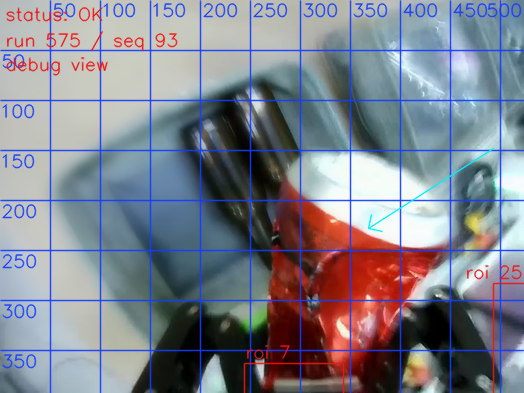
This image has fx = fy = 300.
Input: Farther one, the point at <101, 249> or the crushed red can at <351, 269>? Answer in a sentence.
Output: Measured from the camera, the farther of the point at <101, 249> and the crushed red can at <351, 269> is the point at <101, 249>.
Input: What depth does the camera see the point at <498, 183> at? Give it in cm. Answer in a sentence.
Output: The camera depth at the point at <498, 183> is 63.9 cm.
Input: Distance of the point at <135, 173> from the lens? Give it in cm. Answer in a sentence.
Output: Looking through the camera, the point at <135, 173> is about 31.0 cm away.
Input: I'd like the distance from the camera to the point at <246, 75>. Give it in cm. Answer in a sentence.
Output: The point at <246, 75> sits 26.1 cm from the camera.
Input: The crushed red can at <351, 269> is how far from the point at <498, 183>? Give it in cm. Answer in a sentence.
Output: Between the point at <498, 183> and the crushed red can at <351, 269>, the distance is 84.0 cm.
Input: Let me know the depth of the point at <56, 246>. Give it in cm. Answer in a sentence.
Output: From the viewpoint of this photo, the point at <56, 246> is 29.7 cm away.
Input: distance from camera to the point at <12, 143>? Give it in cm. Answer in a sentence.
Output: Measured from the camera, the point at <12, 143> is 26.9 cm away.
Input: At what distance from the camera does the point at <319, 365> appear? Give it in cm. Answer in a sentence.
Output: The estimated depth of the point at <319, 365> from the camera is 8.7 cm.
